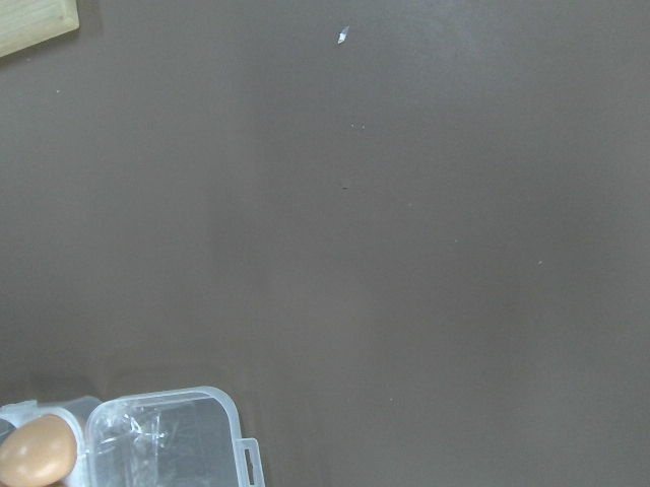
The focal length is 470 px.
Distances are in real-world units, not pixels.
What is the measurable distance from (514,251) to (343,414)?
14.9 centimetres

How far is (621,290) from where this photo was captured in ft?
0.892

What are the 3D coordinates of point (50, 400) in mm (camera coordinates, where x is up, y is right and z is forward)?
(-120, -208, 354)

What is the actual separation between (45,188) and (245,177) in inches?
6.47

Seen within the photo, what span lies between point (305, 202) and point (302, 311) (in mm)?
73

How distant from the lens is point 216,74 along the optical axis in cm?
33.2

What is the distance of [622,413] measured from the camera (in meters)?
0.270

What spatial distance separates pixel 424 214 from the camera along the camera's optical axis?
0.298m

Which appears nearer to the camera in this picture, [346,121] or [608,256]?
[608,256]

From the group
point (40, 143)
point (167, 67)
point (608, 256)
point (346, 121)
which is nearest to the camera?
point (608, 256)

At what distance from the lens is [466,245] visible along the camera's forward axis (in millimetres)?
291

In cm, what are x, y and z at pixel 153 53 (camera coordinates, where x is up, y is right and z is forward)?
(13.8, -12.6, 34.4)

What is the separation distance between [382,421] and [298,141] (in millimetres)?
192

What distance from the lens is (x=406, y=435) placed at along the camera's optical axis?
0.296 meters

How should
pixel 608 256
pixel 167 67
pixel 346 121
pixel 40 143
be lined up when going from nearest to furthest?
pixel 608 256 < pixel 346 121 < pixel 167 67 < pixel 40 143

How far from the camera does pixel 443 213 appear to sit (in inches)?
11.62

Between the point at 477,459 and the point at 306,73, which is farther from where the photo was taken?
the point at 306,73

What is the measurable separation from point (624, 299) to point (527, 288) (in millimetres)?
53

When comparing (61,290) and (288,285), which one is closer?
(288,285)

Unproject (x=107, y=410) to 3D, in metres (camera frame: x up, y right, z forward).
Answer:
(-0.113, -0.147, 0.315)

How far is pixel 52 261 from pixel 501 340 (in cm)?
32.6

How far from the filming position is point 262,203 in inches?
12.66

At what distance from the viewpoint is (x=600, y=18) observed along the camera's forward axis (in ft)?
0.914
